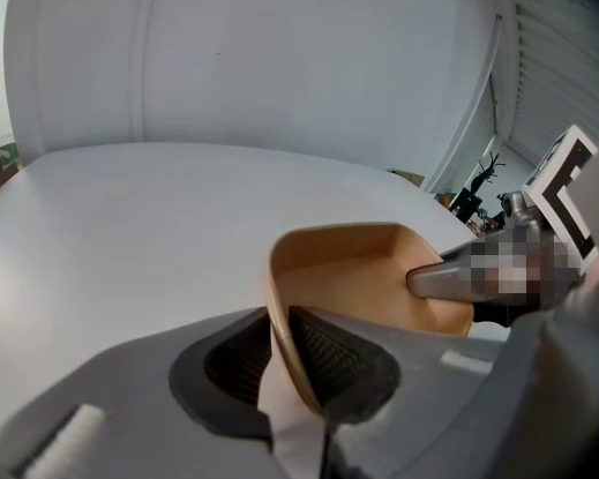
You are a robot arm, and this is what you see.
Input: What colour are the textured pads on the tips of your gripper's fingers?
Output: Black.
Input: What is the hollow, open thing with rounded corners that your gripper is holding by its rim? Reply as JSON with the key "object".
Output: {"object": "container"}
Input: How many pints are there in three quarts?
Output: Six pints.
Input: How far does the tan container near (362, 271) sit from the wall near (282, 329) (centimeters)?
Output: 10.0 centimeters
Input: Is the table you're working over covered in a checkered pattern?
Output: No, it's plain white.
